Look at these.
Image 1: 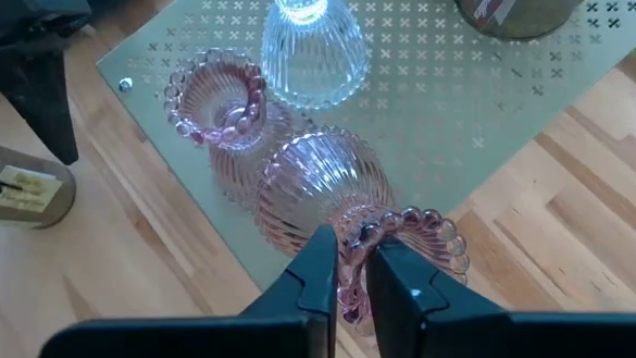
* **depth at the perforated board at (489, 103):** 8 inches
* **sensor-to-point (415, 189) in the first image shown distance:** 8 inches
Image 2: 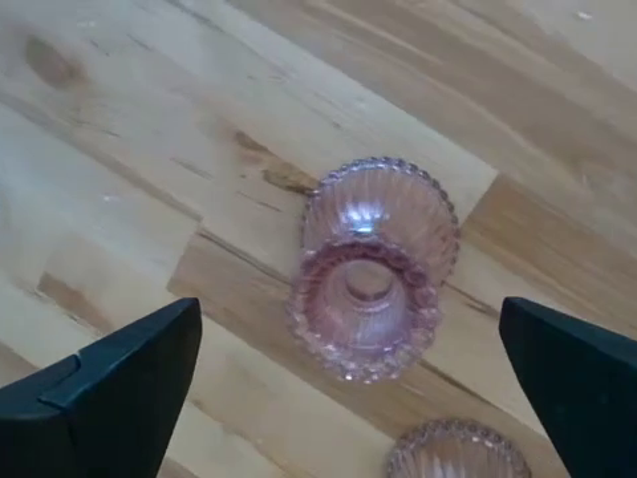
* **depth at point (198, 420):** 9 inches
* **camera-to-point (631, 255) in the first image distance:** 13 inches
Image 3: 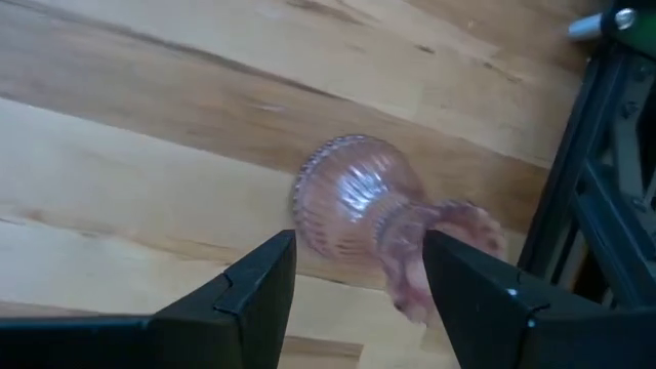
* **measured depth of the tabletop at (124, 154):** 6 inches
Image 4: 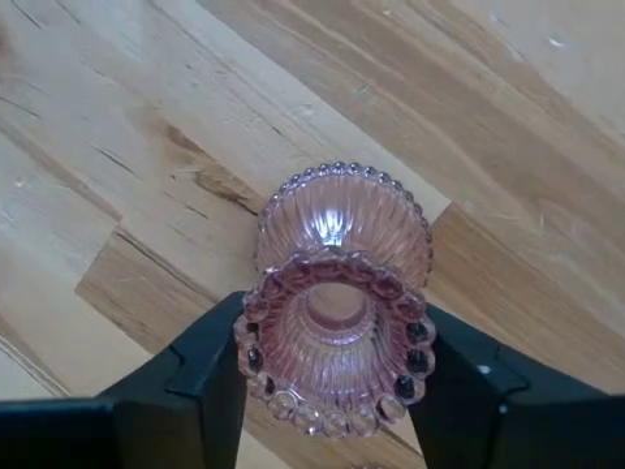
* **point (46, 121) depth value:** 7 inches
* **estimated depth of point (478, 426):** 3 inches
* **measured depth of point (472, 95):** 6 inches
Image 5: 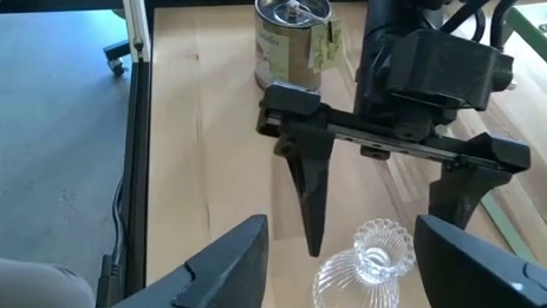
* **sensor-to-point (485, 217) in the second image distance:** 7 inches
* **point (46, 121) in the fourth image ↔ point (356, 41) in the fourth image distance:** 5 inches
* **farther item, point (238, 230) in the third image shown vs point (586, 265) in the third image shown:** point (586, 265) in the third image shown
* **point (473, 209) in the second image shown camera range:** 7 inches
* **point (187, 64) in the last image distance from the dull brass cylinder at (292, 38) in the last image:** 6 inches
